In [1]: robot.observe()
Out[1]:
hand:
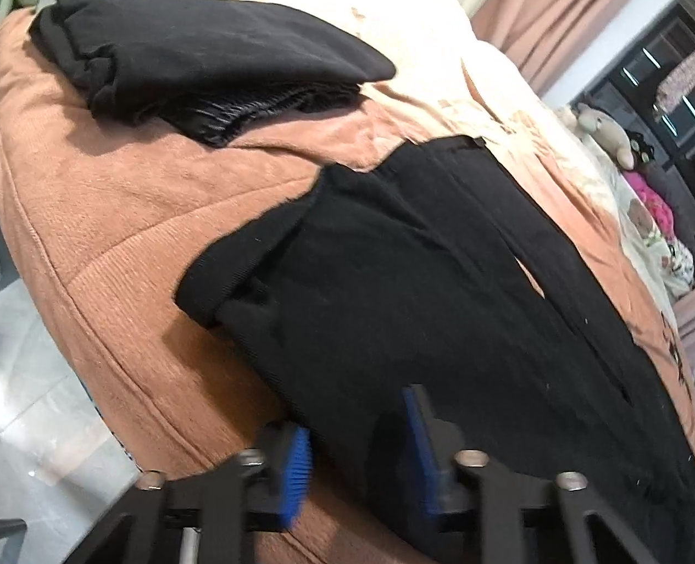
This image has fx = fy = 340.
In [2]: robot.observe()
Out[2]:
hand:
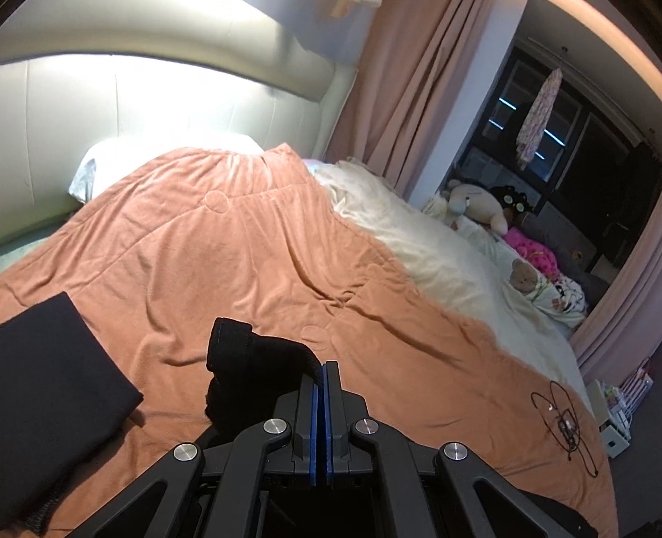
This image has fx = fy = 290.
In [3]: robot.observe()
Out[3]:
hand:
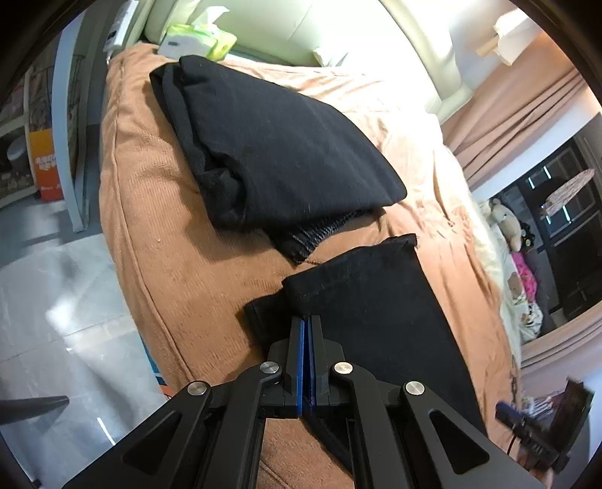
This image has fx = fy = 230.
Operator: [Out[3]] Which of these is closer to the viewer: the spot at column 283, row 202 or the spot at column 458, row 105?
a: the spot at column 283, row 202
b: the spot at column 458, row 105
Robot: a
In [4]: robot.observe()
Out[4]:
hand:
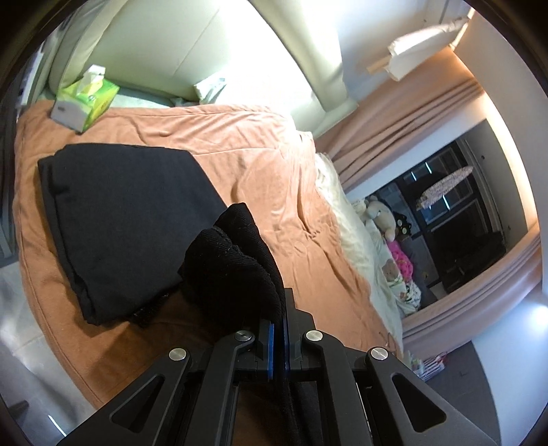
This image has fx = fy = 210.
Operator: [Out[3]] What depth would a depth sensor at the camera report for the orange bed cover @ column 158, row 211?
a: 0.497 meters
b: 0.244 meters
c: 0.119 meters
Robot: c
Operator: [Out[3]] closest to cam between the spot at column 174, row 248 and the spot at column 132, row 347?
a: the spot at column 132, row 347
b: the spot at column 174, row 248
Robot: b
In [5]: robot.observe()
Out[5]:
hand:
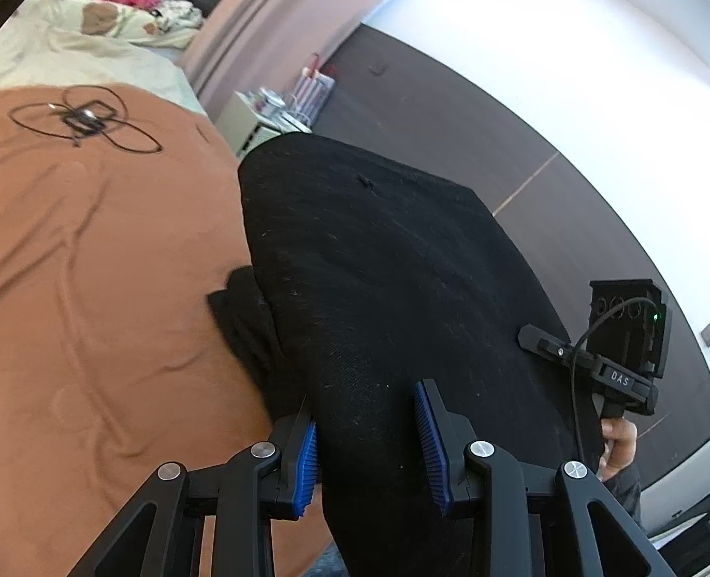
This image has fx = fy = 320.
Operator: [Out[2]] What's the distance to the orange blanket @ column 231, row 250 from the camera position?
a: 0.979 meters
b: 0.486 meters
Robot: b
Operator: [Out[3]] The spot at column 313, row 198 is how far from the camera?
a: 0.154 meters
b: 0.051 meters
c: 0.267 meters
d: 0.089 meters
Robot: a
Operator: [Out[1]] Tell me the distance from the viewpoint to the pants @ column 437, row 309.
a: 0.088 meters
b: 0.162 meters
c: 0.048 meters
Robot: b
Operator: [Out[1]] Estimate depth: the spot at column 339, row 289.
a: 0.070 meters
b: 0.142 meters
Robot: b
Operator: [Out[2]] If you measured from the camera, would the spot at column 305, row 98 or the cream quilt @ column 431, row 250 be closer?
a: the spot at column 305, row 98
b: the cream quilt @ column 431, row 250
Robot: b
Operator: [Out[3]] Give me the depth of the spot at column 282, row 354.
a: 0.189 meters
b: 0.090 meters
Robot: b
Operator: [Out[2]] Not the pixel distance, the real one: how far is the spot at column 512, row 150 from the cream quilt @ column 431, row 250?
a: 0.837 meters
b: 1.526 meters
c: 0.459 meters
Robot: b
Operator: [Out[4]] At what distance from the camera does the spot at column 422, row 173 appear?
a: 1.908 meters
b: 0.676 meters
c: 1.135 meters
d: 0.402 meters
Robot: a
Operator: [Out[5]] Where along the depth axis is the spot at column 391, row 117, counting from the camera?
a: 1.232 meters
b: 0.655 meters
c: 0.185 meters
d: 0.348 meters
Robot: a
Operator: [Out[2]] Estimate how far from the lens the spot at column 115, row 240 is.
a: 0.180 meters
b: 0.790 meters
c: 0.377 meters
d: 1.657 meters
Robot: c
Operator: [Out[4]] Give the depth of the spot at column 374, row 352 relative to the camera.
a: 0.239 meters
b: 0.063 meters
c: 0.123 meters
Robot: b
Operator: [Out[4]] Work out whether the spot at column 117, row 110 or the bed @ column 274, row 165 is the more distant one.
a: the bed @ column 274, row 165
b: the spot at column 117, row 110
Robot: a
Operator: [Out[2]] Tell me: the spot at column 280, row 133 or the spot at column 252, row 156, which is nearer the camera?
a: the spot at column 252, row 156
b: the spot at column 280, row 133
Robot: a
